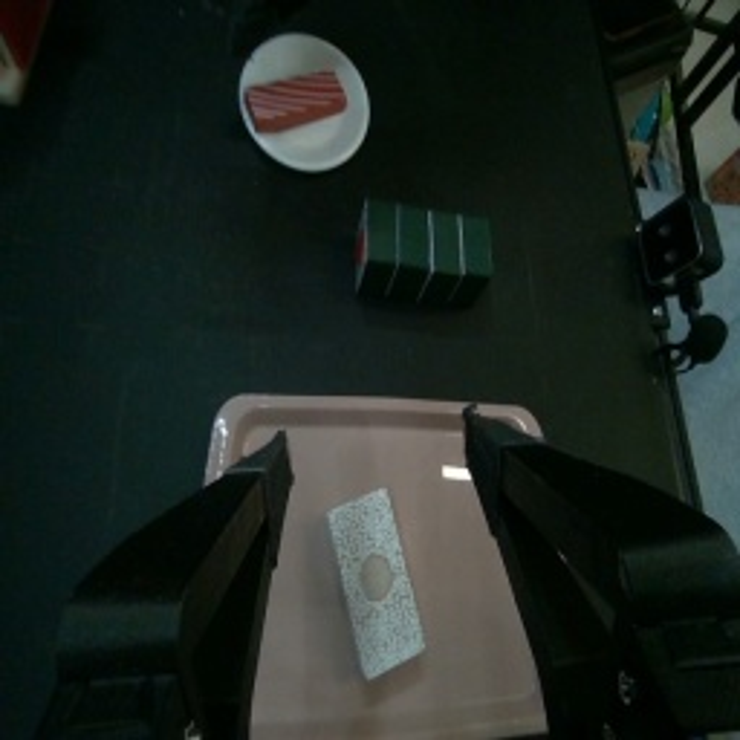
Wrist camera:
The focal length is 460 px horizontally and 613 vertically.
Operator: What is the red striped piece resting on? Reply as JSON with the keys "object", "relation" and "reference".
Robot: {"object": "red striped piece", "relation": "on", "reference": "small white dish"}
Operator: How far back from the lens is the small green box seen at (426, 252), in m? Just the number.
Robot: 0.297
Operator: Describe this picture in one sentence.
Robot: Two black gripper fingers reach over a pinkish tray on a dark table, with several toy-like blocks and a small white dish in view.
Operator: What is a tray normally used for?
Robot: Holding or carrying things
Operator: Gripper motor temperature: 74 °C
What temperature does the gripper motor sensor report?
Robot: 74 °C
